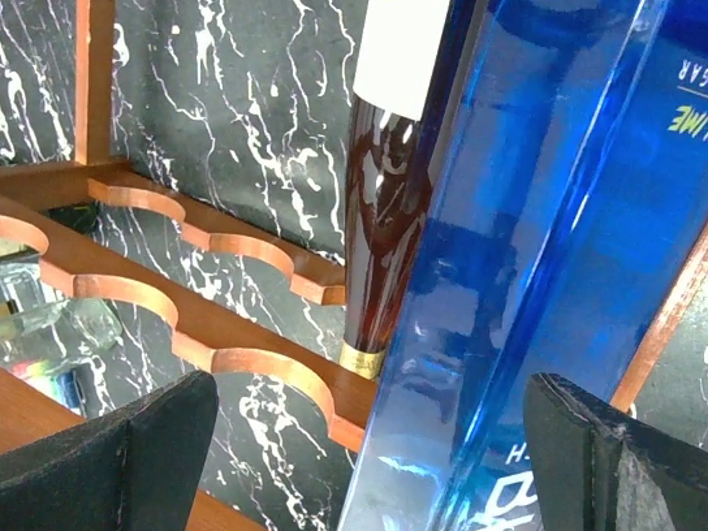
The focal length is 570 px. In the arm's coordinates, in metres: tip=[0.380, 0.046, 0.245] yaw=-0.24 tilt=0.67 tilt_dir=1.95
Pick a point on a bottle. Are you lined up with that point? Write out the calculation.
Bottle: at (413, 37)
Spot straight below the gripper: (419, 339)
Error right in the image ≈ -0.045 m
Error up in the image ≈ 0.100 m
Image right, in the arm's axes = (cos(yaw), sin(yaw)) = (cos(-0.24), sin(-0.24)) = (0.971, -0.238)
Image up, in the arm's axes = (-sin(yaw), cos(yaw)) = (0.238, 0.971)
Move = error right * image right + error up * image up = -0.045 * (0.971, -0.238) + 0.100 * (0.238, 0.971) = (-0.020, 0.108) m
Target = tip + move = (0.380, 0.046) + (-0.020, 0.108) = (0.360, 0.154) m
Length of the move = sqrt((-0.020)^2 + 0.108^2) = 0.110 m
Lined up (within 0.02 m)? 0.110 >= 0.02, so no
